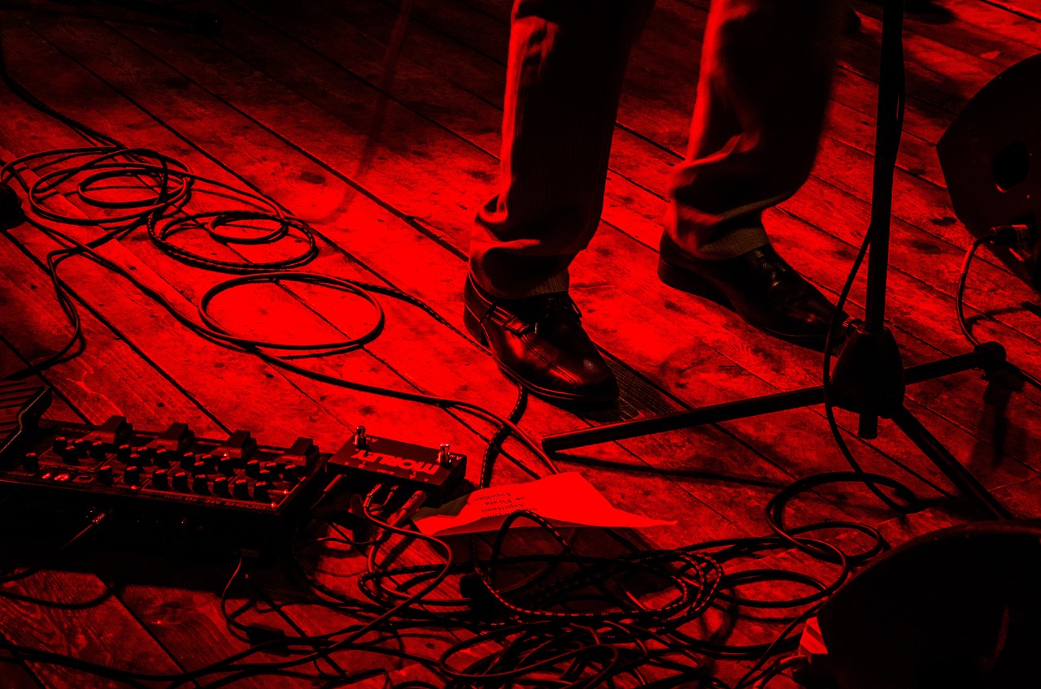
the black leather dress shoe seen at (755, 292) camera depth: 2.4 m
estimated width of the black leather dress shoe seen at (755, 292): 0.1 m
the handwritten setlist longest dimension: 0.3 m
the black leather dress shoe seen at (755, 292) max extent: 0.3 m
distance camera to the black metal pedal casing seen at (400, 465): 2.0 m
